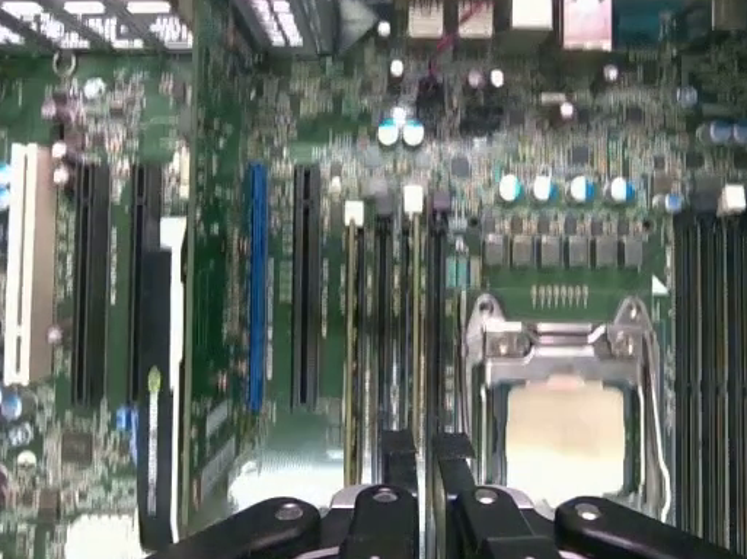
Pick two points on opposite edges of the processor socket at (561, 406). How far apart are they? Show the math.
Actual size ≈ 7.3 cm
Endpoints: (462, 403), (660, 409)
Size in pixels = √((660 - 462)² + (409 - 403)²) = 198 px
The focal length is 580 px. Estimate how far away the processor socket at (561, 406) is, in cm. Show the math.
Depth = focal length × actual size / size in pixels = 580 × 7.3 / 198 = 21.4 cm
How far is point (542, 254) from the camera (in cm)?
21.6
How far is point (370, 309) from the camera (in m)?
0.217
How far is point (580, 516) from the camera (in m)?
0.103
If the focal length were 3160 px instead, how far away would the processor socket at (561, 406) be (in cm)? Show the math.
Depth = focal length × actual size / size in pixels = 3160 × 7.3 / 198 = 116.5 cm
